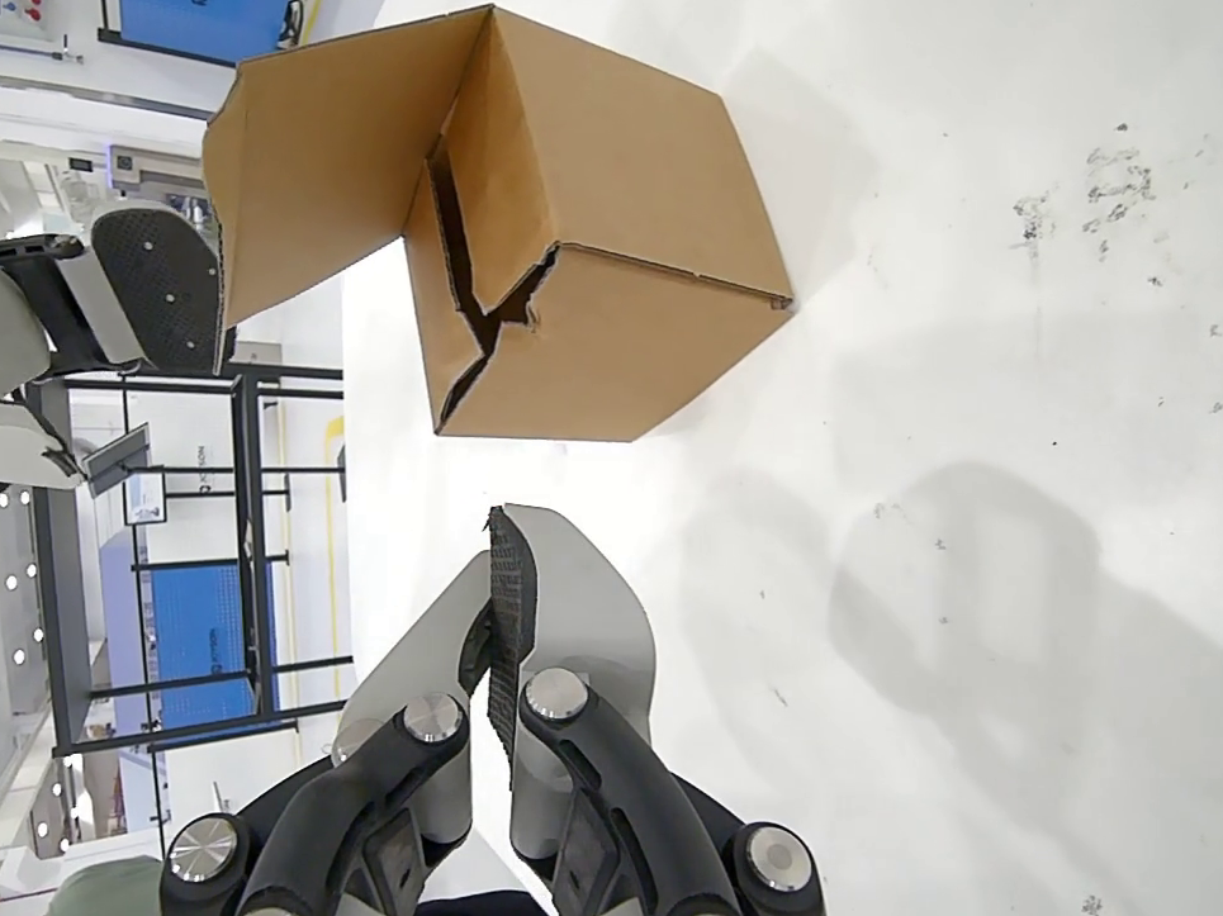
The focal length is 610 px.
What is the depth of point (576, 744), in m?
0.074
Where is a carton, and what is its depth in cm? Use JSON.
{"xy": [577, 279], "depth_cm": 14.0}
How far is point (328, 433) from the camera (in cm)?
307.5
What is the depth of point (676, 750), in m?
0.222
